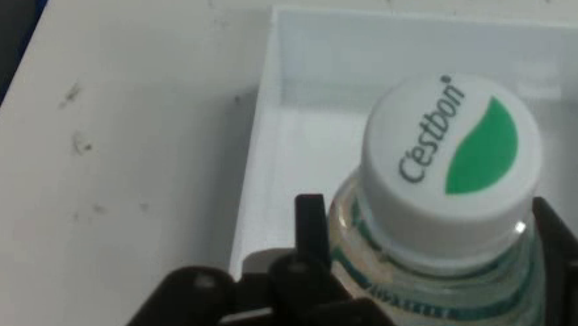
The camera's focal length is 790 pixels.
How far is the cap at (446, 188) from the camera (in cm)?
15.3
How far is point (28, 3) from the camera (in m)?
0.935
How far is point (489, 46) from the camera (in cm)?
44.1
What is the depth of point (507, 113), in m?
0.151
